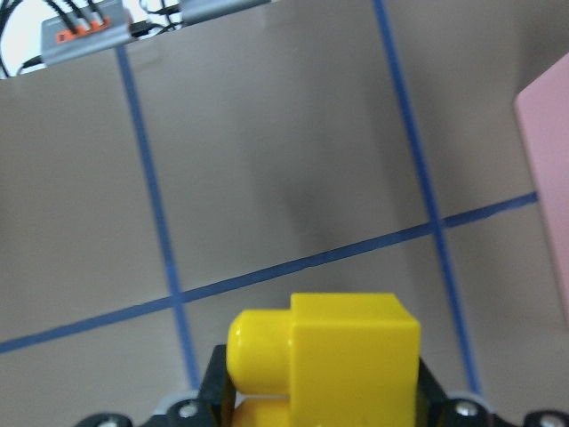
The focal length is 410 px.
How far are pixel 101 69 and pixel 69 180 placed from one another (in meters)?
0.104

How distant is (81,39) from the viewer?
1.245ft

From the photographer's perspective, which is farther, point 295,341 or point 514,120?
point 514,120

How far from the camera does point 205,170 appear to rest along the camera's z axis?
0.372m

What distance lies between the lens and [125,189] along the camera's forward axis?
0.367 metres

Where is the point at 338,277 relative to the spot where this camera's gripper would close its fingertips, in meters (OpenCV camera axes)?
(0.034, 0.001, 0.216)

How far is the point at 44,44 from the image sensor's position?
0.385 metres

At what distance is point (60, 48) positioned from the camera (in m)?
0.379

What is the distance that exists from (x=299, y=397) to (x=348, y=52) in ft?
1.107

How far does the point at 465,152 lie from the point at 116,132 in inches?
12.64

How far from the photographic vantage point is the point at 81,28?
38.2cm

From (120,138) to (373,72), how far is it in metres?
0.241

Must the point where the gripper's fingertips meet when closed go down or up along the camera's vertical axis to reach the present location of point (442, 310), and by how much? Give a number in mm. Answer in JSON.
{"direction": "down", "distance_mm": 32}

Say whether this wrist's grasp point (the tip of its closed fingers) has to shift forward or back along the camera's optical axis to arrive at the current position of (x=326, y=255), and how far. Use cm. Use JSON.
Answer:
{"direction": "forward", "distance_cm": 21.6}

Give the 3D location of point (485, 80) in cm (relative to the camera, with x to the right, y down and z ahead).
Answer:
(18.9, -12.6, 39.2)

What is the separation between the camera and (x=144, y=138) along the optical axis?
0.370 meters

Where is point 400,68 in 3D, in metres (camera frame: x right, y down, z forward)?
(0.106, -0.136, 0.388)

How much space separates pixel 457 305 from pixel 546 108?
184mm

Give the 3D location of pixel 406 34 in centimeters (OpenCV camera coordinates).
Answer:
(11.2, -16.9, 39.0)

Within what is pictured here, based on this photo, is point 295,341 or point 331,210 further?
point 331,210

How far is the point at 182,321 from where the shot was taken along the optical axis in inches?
14.37

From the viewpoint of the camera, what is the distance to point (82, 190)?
365mm

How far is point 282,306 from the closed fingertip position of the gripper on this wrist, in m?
0.214

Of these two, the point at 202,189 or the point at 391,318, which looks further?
the point at 202,189

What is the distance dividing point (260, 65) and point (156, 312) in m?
0.243
